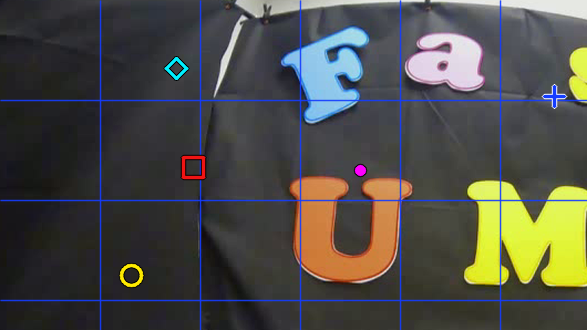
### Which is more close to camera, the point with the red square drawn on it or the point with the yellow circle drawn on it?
point with the yellow circle drawn on it

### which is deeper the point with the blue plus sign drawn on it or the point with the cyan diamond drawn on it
point with the cyan diamond drawn on it

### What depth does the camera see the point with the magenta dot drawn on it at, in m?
0.892

